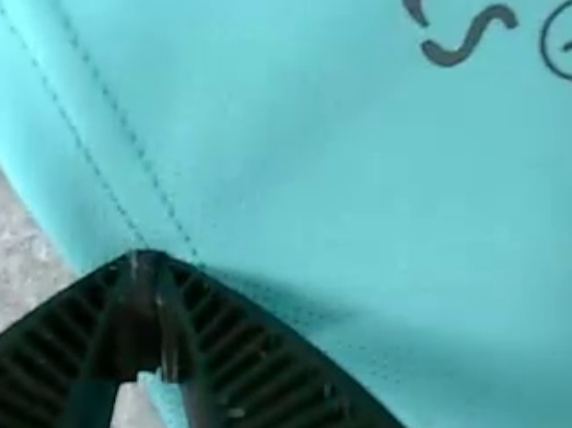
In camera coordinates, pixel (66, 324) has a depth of 10.7 cm.
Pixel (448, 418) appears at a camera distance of 13.0 cm.
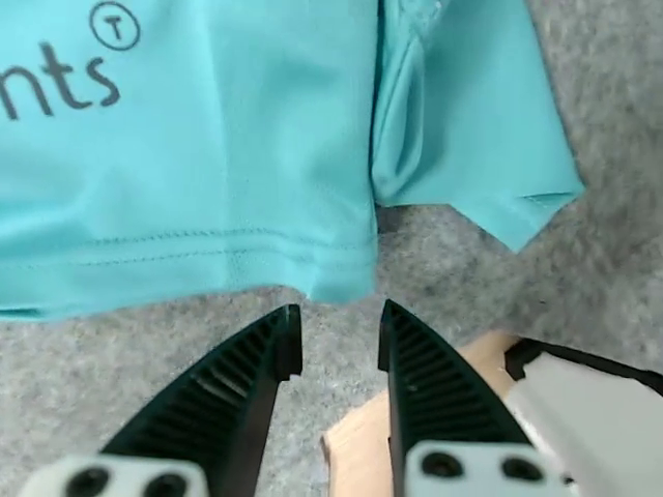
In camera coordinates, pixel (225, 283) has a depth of 15.1 cm.
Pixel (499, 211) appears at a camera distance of 15.2 cm.
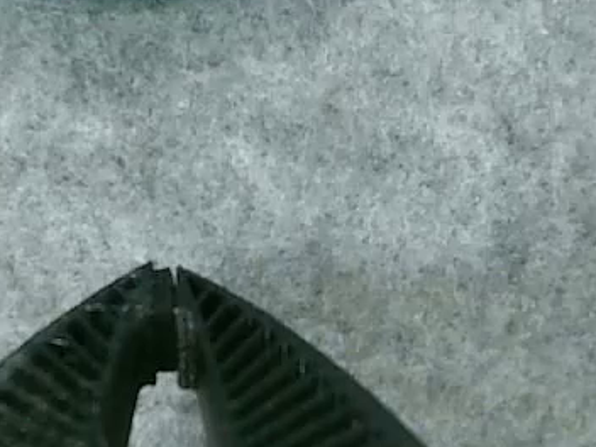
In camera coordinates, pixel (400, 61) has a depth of 14.4 cm.
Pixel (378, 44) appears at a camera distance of 14.4 cm.
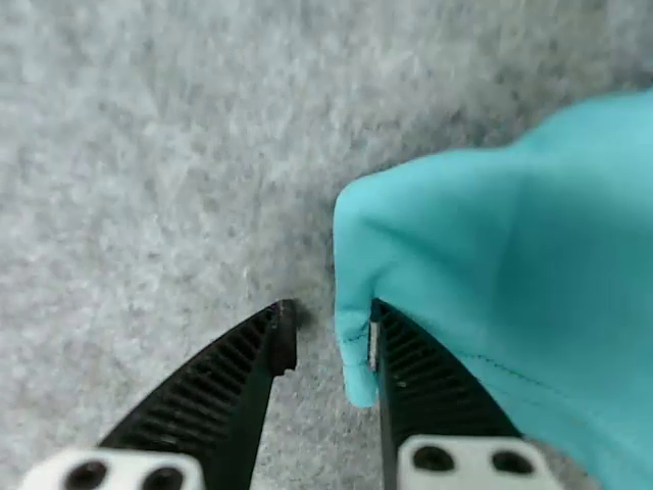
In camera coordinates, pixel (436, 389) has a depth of 9.3 cm.
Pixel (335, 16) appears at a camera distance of 10.9 cm.
